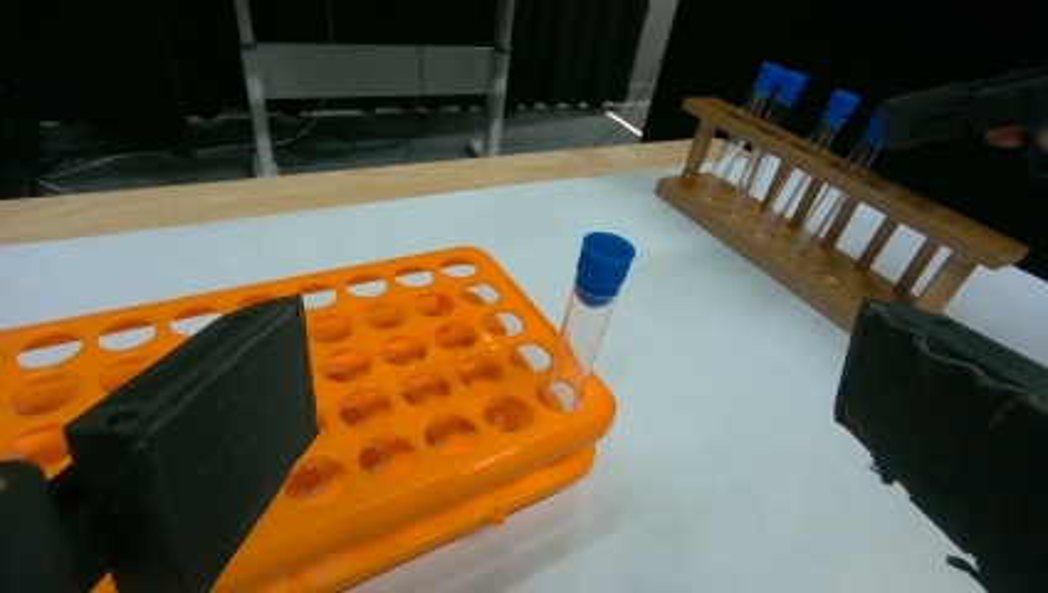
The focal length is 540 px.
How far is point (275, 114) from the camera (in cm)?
193.5
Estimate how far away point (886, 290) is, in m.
0.37
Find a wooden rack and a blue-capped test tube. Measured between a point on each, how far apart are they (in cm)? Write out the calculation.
Wooden rack: at (834, 277), depth ≈ 37.8 cm
Blue-capped test tube: at (606, 258), depth ≈ 15.9 cm
Gap in the image plane ≈ 19.6 cm
Depth gap = 37.8 - 15.9 = 21.9 cm
Total distance = √(gap in the image plane² + depth gap²) = √(19.6² + 21.9²) = 29.4 cm
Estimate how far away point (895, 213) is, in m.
0.31
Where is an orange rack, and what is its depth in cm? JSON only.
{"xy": [441, 450], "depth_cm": 18.2}
